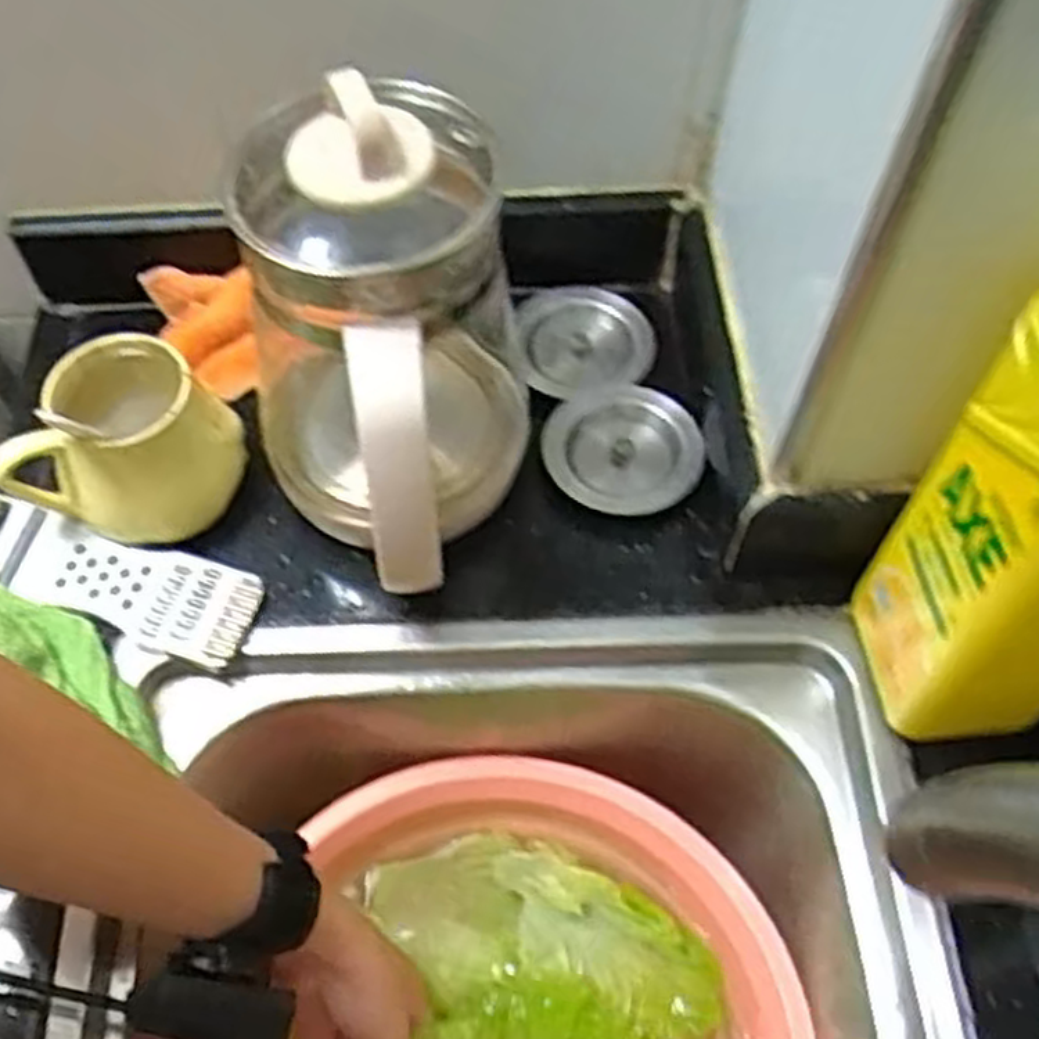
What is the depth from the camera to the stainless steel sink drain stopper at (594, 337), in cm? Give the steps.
Opposite edges: (517, 342), (657, 342)
Physical span across the line of sight ≈ 8.2 cm
Span in the image = 657 - 517 = 140 px
Focal length ≈ 1040 px
Distance from the camera = focal length × physical span / span in the image = 1040 × 8.2 / 140 = 60.9 cm
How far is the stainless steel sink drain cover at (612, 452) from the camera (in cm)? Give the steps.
Opposite edges: (539, 452), (706, 452)
Physical span across the line of sight ≈ 9.1 cm
Span in the image = 706 - 539 = 167 px
Distance from the camera = focal length × physical span / span in the image = 1040 × 9.1 / 167 = 56.7 cm
